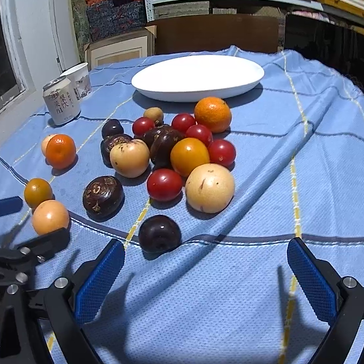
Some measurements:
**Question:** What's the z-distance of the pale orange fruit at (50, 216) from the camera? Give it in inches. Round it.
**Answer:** 6 in

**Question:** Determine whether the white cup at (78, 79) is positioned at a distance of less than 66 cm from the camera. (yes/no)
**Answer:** yes

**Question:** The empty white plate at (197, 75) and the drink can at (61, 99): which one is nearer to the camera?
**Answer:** the drink can

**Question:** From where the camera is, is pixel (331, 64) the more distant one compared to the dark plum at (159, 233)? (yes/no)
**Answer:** yes

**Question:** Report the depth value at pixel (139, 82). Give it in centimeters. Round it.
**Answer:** 36 cm

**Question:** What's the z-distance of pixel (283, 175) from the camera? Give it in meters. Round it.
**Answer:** 0.19 m

